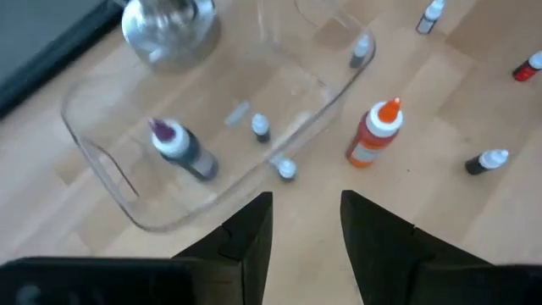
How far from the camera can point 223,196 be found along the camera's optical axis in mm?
312

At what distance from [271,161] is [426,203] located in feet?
0.58

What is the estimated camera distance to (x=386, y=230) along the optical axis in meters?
0.07

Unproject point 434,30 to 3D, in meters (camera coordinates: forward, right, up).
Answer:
(0.379, 0.226, 0.175)

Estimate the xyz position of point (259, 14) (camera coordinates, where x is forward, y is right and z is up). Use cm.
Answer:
(40.0, -2.0, 20.7)

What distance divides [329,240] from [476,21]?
371 mm

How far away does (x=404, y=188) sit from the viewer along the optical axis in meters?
0.30

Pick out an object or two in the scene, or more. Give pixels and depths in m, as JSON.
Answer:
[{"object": "purple-capped bottle", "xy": [183, 148], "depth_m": 0.241}, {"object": "small bottle", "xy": [286, 169], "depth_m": 0.309}]

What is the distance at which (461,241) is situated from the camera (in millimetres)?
284

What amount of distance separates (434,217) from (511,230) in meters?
0.08

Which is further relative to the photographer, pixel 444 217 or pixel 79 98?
pixel 79 98

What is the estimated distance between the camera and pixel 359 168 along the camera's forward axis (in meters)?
0.31

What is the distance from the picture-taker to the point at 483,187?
0.30 metres

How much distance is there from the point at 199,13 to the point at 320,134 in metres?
0.23

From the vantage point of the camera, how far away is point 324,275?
0.914 ft

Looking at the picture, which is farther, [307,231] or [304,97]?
[304,97]

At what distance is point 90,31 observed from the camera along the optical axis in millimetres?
386

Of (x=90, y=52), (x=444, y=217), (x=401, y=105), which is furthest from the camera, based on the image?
(x=90, y=52)
